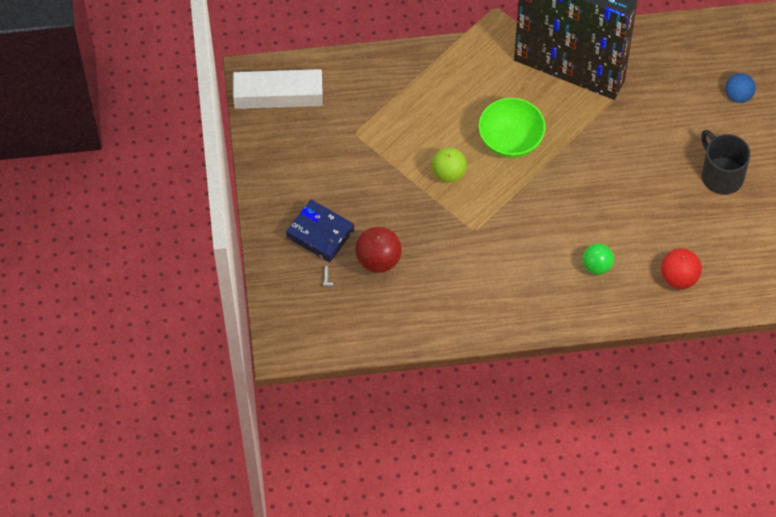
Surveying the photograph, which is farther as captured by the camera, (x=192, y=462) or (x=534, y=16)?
(x=192, y=462)

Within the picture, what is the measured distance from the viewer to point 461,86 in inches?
173.59

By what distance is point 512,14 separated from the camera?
5.62 metres

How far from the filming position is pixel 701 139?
4.31 meters

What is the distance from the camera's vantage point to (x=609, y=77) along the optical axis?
14.219ft

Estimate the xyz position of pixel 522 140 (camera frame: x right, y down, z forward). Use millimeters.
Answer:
(252, -222, 4347)

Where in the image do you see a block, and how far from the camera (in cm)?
(277, 89), 435.8 cm

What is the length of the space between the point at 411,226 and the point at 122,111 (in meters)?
1.43

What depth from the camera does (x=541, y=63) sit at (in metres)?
4.40

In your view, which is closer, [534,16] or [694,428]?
[534,16]

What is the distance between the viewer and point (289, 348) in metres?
4.15

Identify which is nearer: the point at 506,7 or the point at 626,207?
the point at 626,207

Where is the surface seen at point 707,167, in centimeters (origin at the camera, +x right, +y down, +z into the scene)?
(58.6, -16.7, 425.3)

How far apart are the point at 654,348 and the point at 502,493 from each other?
494 millimetres

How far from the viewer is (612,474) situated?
5050 mm

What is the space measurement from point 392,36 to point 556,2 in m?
1.42

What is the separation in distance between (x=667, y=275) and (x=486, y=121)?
1.521 feet

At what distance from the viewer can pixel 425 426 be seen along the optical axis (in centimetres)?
510.7
